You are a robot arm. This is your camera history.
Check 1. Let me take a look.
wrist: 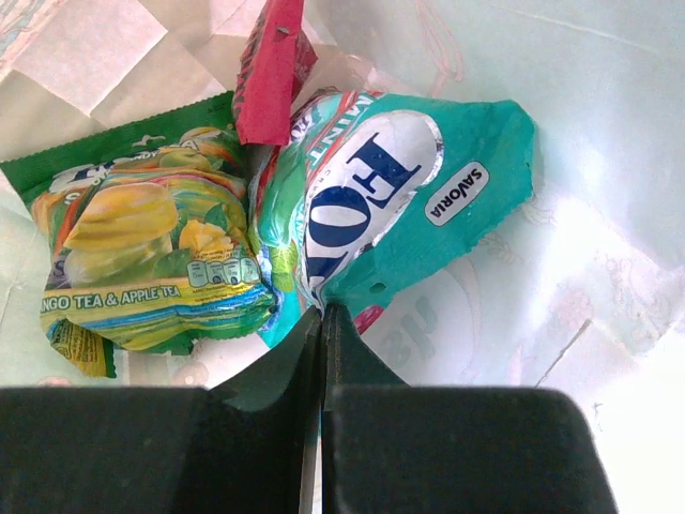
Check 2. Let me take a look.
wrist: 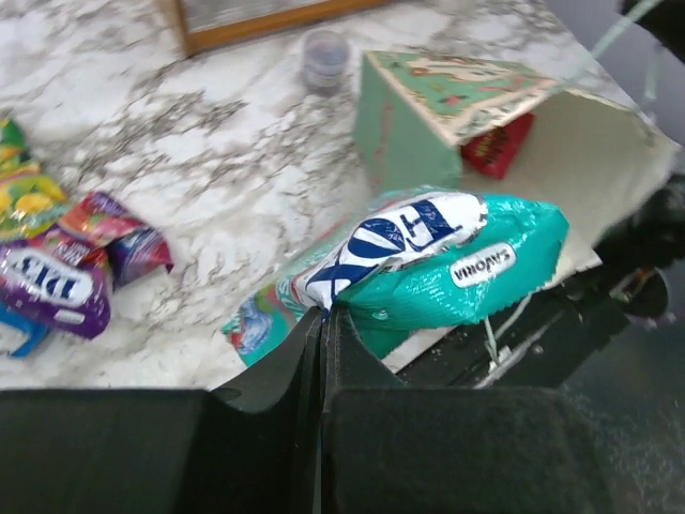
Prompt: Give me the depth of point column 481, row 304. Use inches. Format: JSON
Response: {"answer_in": 5.0}

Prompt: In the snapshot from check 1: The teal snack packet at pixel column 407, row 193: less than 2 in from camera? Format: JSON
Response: {"answer": false}

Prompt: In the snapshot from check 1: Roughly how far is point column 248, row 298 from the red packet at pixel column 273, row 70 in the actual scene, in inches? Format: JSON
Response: {"answer_in": 3.6}

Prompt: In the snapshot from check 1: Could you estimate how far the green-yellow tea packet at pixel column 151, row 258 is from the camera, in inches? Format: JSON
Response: {"answer_in": 7.2}

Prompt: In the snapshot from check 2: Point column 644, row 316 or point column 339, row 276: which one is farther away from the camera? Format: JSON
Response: {"answer": "point column 644, row 316"}

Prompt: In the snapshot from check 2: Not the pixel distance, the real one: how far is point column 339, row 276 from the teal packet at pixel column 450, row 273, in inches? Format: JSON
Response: {"answer_in": 1.3}

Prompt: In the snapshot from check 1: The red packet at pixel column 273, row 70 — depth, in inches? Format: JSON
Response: {"answer_in": 6.4}

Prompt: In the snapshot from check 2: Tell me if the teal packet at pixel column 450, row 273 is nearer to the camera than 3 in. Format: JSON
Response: {"answer": false}

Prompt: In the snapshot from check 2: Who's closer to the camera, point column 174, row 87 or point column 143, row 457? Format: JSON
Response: {"answer": "point column 143, row 457"}

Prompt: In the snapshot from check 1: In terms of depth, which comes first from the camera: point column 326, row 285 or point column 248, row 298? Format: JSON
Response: {"answer": "point column 326, row 285"}

